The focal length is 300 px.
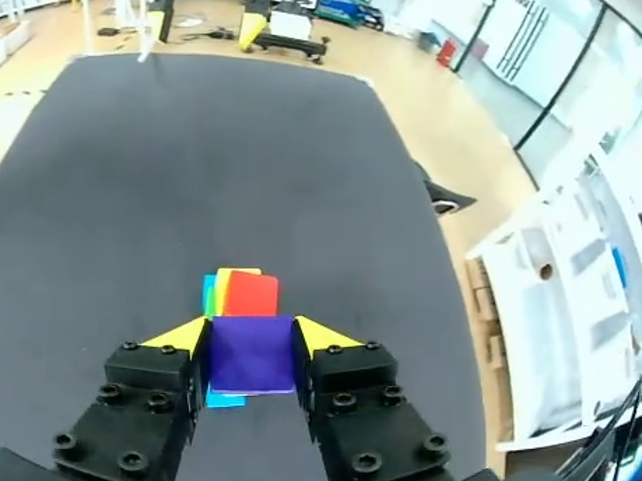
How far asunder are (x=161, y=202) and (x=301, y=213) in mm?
167

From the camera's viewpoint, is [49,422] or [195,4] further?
[195,4]

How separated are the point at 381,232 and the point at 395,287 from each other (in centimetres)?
7.6

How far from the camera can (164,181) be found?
31.3cm

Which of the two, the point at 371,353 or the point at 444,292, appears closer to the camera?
the point at 371,353

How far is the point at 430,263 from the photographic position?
1.287 ft

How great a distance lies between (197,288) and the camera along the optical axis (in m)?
0.269

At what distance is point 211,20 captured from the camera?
227.7 cm

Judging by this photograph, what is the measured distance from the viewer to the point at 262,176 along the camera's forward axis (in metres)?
0.366

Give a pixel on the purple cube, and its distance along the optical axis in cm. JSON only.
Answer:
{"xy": [253, 355], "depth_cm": 10.1}

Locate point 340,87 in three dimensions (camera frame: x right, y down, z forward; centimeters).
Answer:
(5.2, -31.7, 56.2)

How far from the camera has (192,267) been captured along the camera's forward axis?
0.911ft

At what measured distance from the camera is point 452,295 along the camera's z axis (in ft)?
1.244

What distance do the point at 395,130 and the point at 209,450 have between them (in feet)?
1.886

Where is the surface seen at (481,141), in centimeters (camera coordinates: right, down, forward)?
(167.5, -92.6, 256.0)

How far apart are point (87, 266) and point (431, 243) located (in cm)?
43.6

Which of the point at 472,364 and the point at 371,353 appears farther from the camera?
the point at 472,364

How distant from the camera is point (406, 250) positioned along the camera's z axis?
0.388 meters
